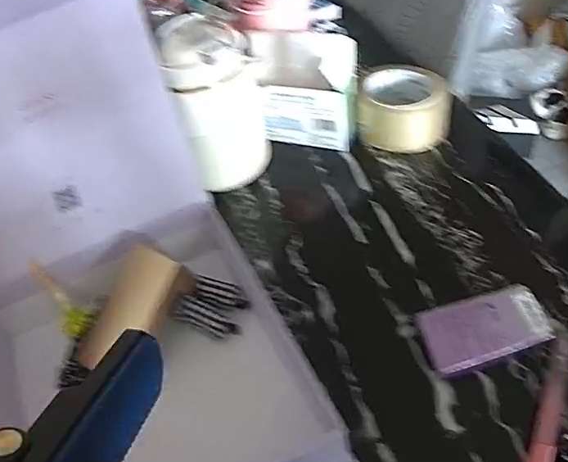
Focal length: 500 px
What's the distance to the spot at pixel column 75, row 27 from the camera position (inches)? 16 inches
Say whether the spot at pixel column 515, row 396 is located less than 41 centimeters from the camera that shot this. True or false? True
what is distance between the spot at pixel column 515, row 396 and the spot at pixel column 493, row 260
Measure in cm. 13 centimeters
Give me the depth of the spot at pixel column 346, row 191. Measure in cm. 48 centimeters
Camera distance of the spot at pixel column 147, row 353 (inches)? 4 inches
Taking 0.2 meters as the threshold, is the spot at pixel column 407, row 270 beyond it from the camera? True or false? True
